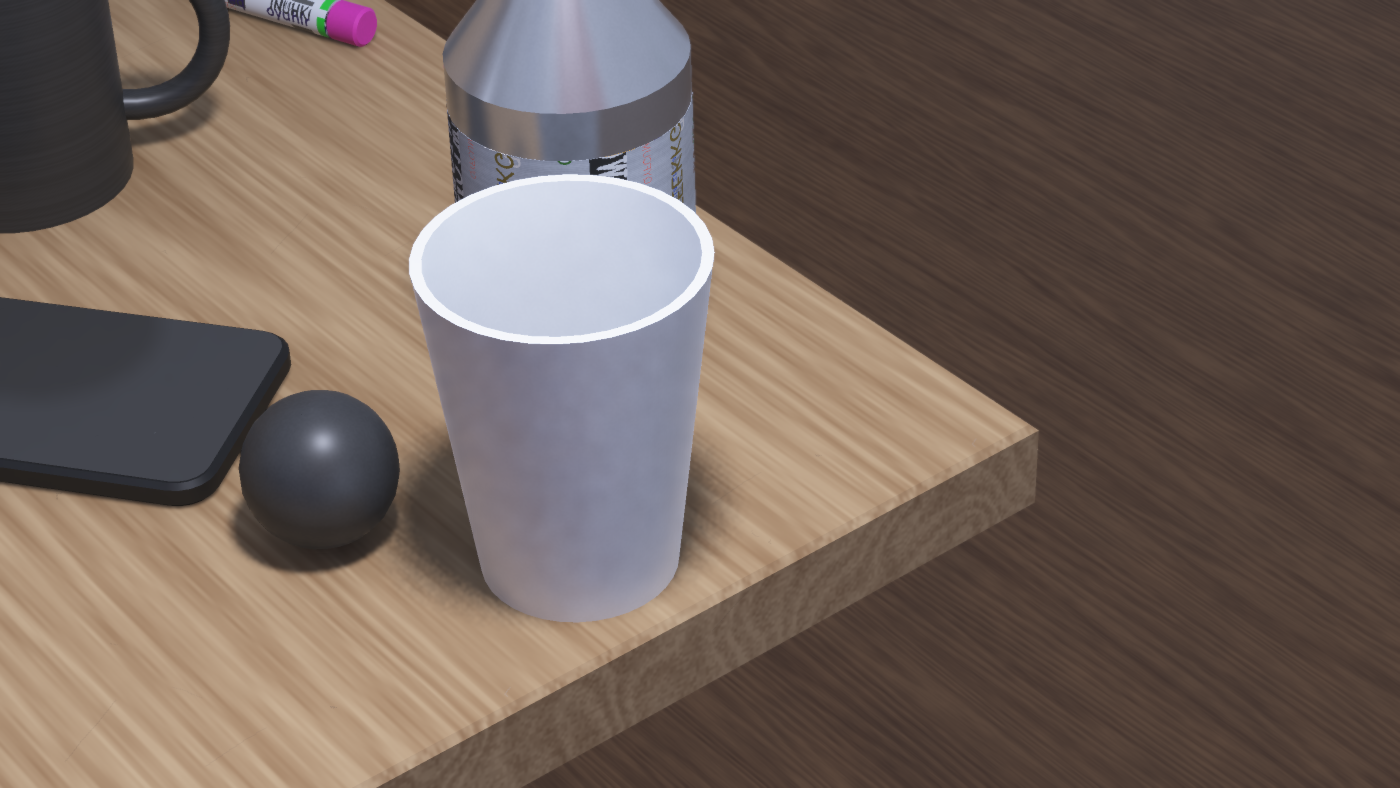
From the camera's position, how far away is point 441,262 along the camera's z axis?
0.766 meters

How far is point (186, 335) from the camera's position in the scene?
881 millimetres

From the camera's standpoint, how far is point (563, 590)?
778 mm

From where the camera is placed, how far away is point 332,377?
87.7 cm

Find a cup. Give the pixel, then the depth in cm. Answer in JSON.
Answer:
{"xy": [569, 407], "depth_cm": 73.3}

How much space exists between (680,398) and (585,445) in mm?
28

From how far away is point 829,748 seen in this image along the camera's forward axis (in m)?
1.956

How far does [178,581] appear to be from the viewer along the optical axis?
2.635 ft

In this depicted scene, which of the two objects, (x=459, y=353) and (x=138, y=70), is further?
(x=138, y=70)

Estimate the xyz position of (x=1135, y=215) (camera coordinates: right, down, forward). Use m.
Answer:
(0.356, -0.146, 2.458)

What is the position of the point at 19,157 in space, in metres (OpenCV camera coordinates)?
(-0.210, -0.073, 0.928)

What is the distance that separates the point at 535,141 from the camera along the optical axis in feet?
2.627

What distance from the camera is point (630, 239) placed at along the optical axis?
2.564ft

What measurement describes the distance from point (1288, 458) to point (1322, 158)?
0.421 m

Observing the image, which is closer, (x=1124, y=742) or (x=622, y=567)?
(x=622, y=567)

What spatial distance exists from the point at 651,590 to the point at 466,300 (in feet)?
0.296

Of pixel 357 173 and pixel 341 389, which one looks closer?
pixel 341 389

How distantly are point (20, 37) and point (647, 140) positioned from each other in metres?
0.217
